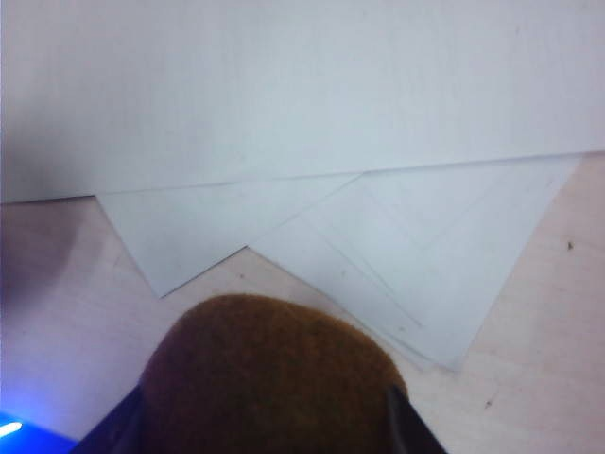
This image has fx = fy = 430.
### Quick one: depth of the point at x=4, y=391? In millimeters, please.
165mm.

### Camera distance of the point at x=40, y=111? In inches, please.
6.8in.

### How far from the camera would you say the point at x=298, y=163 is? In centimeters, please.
17.3cm.

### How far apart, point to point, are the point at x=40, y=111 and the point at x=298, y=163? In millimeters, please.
105mm.

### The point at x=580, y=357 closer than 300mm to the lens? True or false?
True.

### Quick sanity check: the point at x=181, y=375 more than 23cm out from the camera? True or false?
False.

